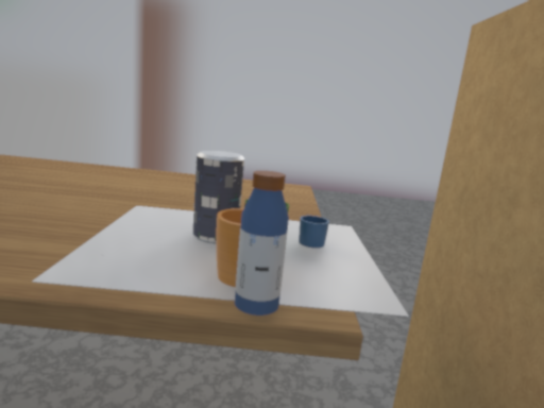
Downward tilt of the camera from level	14°
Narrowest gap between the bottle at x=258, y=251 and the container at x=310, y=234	6.5 inches
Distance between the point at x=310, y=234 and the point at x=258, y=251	8.5 inches
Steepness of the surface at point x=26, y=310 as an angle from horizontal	90°
